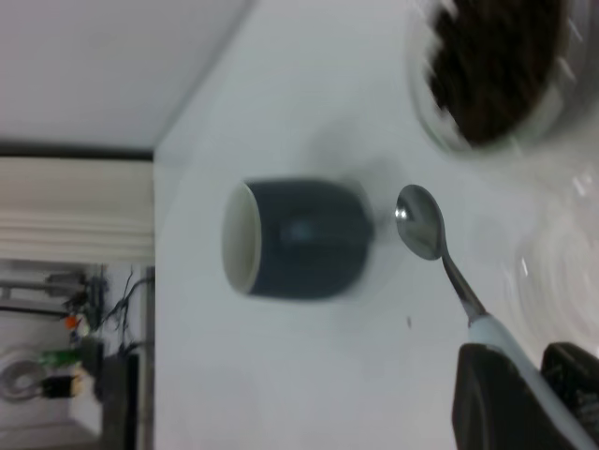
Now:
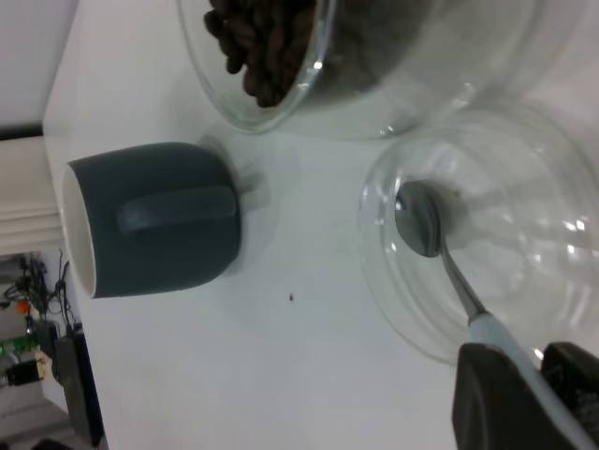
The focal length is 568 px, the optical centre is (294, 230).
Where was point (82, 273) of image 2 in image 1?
[229, 273]
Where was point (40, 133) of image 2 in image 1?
[149, 161]
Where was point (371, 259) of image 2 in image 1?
[500, 289]
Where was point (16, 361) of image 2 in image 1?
[49, 374]
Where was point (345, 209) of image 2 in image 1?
[481, 247]
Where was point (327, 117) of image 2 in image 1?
[475, 173]
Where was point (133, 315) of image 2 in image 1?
[221, 330]
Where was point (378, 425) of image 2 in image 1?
hidden
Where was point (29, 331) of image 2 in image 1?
[72, 346]
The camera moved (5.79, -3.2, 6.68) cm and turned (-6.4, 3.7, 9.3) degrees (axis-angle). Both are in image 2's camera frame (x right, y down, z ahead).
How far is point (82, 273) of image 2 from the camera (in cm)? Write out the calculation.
Same point in image 1: (229, 273)
Lens distortion: small
Without the rotation = (229, 273) rotated by (6.4, -3.7, -9.3) degrees = (195, 223)
Shift in x = 195 - 82 = 113 px
Pixels from centre = 195 - 294 = -99 px
Depth = (focal length * move right - pixels from centre * move ahead) / shift = (568 * 5.79 - (-99) * 6.68) / 113 = (3288.72 - (-661.32)) / 113 = 3950.04 / 113 = 35.0 cm
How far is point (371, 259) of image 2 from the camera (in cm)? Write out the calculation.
Same point in image 1: (500, 289)
Lens distortion: small
Without the rotation = (500, 289) rotated by (6.4, -3.7, -9.3) degrees = (461, 195)
Shift in x = 461 - 371 = 90 px
Pixels from centre = 461 - 294 = 167 px
Depth = (focal length * move right - pixels from centre * move ahead) / shift = (568 * 5.79 - 167 * 6.68) / 90 = (3288.72 - 1115.56) / 90 = 2173.16 / 90 = 24.1 cm
